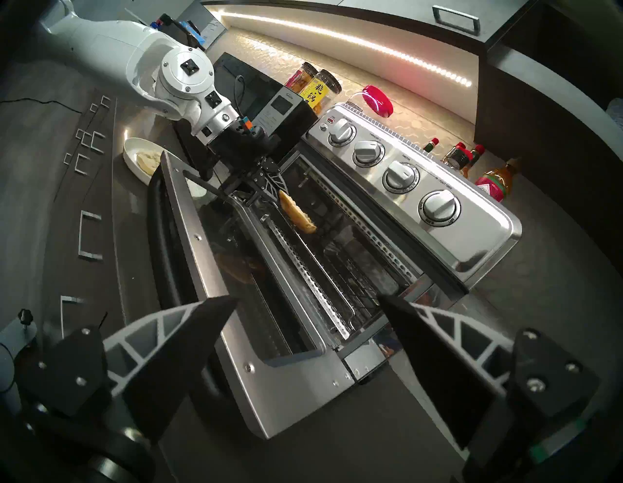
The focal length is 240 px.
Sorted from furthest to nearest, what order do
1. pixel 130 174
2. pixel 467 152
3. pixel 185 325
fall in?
1. pixel 467 152
2. pixel 130 174
3. pixel 185 325

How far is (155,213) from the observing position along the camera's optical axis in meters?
0.308

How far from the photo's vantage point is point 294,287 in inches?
14.43

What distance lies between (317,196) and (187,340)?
36.2cm

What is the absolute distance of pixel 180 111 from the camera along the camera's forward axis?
0.312 metres

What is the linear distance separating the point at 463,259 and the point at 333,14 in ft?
2.763

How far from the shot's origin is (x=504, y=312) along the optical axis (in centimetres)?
50.2

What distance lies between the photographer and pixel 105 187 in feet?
1.085

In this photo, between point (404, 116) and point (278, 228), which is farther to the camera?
point (404, 116)

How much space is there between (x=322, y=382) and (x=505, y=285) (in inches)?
21.44

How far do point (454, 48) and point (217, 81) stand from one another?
635 mm

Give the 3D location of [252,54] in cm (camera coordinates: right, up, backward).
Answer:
(-35.8, 117.9, -139.6)

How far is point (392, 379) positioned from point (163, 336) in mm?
601

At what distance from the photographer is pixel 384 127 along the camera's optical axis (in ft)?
1.234

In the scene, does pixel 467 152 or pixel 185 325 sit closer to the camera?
pixel 185 325

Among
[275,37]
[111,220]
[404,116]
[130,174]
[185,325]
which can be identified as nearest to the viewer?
[185,325]

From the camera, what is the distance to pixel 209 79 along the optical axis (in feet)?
0.997

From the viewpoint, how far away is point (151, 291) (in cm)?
24.7

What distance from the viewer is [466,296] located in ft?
1.806

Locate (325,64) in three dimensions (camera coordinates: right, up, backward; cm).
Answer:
(8.1, 79.4, -101.7)

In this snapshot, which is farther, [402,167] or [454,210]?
[402,167]

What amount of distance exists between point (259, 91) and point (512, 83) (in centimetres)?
53.8

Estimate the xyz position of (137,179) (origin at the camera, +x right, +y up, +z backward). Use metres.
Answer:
(-0.294, 0.098, -0.376)
